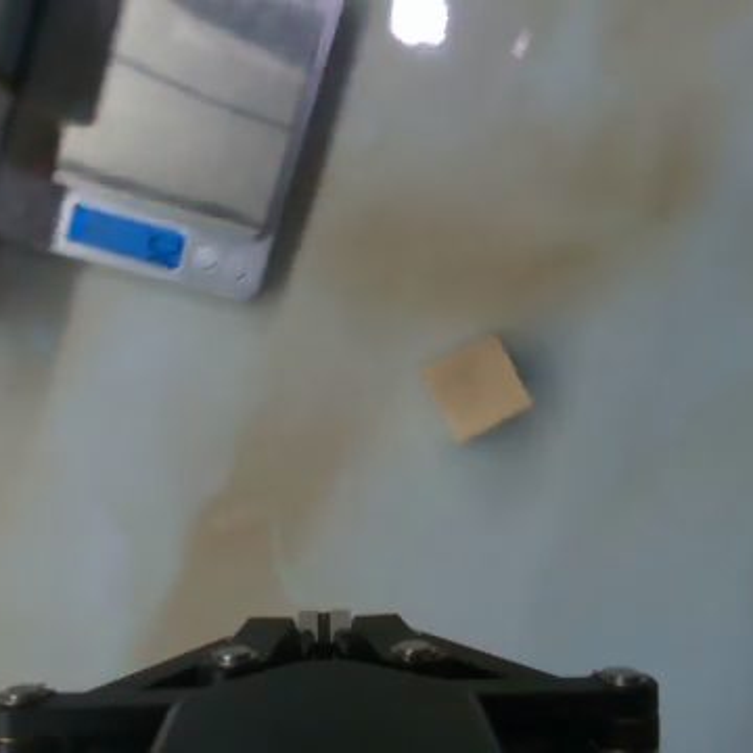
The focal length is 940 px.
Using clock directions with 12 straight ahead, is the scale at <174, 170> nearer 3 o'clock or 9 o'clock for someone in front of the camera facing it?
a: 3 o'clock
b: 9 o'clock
a
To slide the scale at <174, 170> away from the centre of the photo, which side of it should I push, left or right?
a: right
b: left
a
